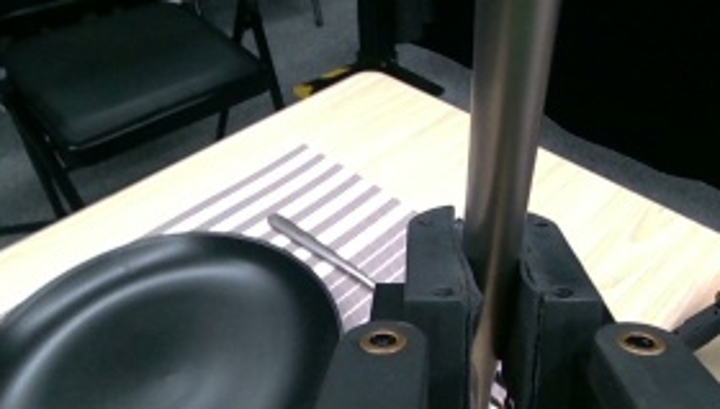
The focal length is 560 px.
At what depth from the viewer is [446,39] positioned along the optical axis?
1.593 m

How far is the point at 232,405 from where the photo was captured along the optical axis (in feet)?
1.074

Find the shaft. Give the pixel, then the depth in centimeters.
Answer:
(510, 75), 6.8 centimeters

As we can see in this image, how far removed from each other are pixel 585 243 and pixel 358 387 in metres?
0.391

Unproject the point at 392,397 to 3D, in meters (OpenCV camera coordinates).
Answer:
(0.004, 0.021, 0.061)

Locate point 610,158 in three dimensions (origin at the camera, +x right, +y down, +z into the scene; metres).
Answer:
(0.600, -0.112, 1.279)

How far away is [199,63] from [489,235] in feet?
3.555

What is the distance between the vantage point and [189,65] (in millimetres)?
1082

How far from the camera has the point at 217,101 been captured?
1.068m

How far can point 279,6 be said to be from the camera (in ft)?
7.363

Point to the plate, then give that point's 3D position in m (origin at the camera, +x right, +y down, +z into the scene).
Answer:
(129,356), at (-0.139, 0.093, 0.357)

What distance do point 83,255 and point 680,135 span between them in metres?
1.109

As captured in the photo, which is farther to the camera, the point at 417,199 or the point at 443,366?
the point at 417,199

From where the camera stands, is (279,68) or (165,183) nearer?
(165,183)

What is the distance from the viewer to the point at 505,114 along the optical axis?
2.81 inches

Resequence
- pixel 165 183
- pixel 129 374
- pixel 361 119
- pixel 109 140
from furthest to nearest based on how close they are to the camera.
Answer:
pixel 109 140, pixel 361 119, pixel 165 183, pixel 129 374

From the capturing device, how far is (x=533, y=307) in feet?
0.259

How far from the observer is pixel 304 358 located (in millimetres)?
340

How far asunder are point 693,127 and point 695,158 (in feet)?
0.232
